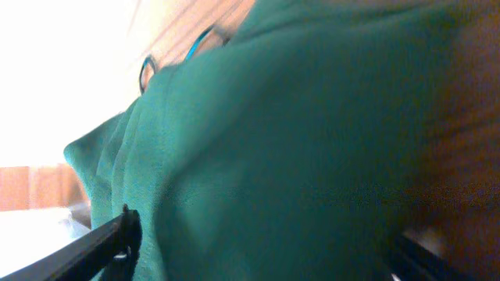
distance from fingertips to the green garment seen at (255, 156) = 3cm
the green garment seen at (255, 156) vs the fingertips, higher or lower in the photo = higher
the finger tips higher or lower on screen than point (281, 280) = higher
